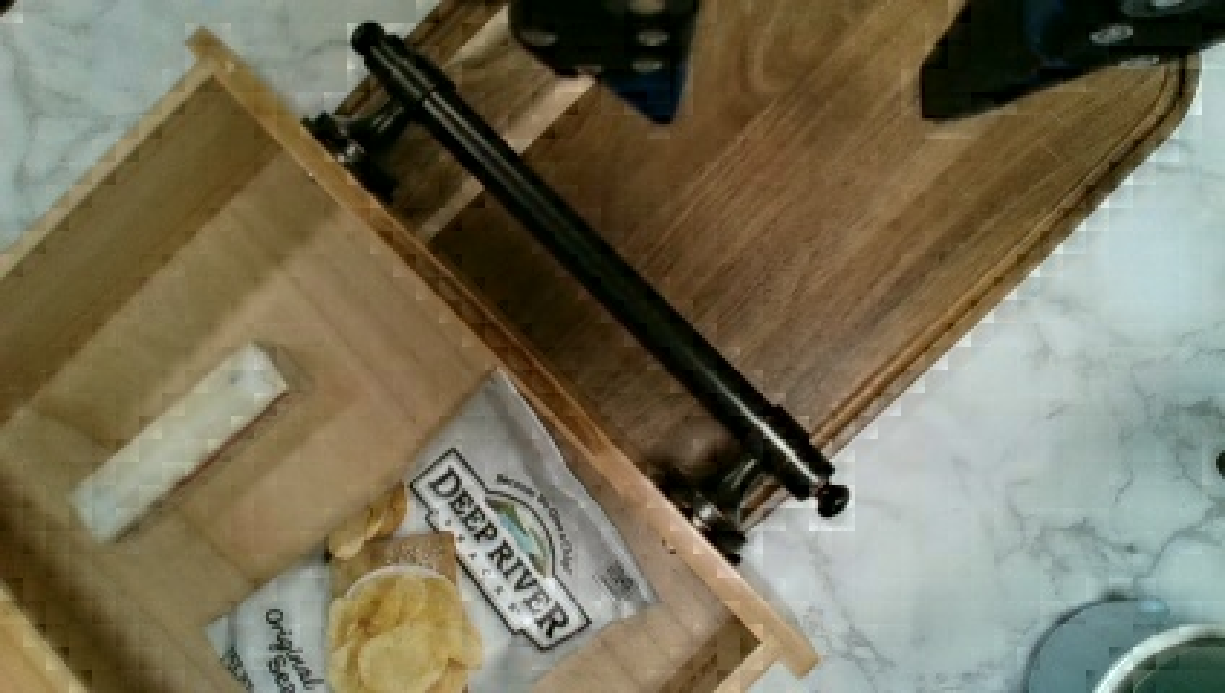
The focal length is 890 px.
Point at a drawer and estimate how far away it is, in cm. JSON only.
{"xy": [218, 333], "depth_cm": 46.3}
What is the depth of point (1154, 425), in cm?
44.2
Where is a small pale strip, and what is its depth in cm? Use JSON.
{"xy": [183, 440], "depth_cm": 42.3}
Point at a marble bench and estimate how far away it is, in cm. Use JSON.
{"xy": [1067, 460], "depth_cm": 44.4}
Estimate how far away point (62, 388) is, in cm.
46.7
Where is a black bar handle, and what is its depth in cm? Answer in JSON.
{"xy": [593, 275], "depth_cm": 39.1}
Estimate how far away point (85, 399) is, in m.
0.466
